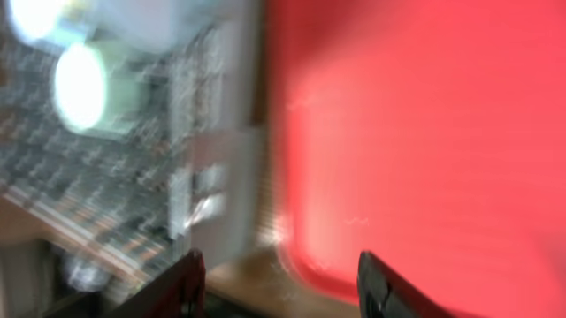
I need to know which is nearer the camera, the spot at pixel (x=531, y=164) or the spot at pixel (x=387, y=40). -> The spot at pixel (x=531, y=164), by the look of it.
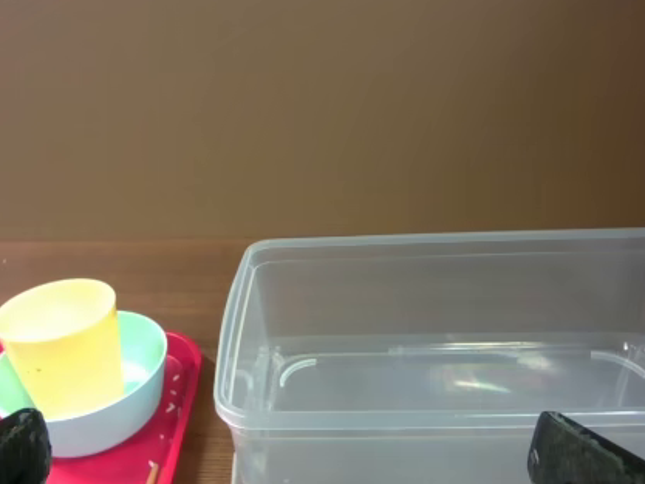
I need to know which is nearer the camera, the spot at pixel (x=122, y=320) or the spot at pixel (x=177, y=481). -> The spot at pixel (x=177, y=481), by the look of it.
